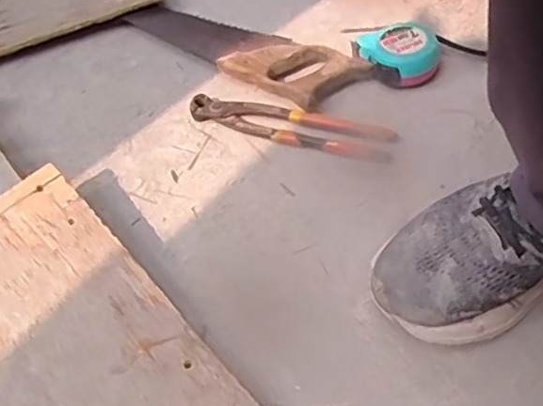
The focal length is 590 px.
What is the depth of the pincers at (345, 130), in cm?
60.4
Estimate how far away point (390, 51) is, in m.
0.628
